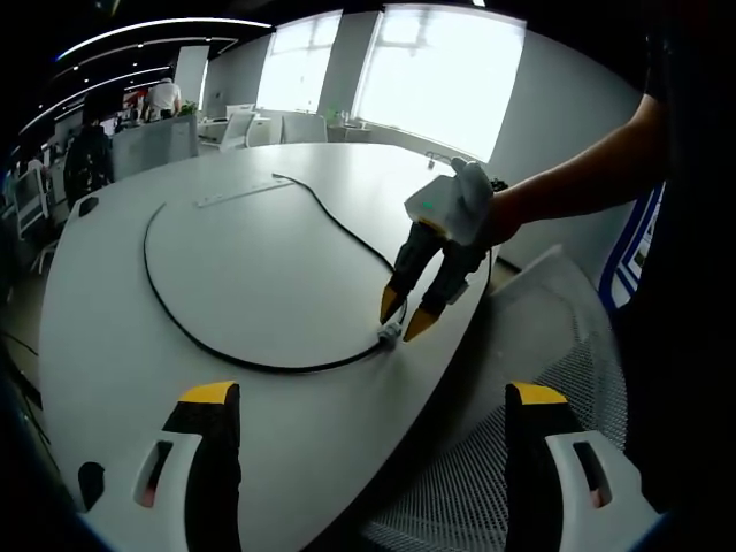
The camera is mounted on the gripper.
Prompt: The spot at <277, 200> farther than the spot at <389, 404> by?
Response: 30.9 cm

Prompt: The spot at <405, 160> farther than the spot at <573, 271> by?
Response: 117.4 cm

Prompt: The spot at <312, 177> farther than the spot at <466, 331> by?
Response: 37.9 cm

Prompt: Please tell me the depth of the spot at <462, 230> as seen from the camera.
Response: 20.7 cm

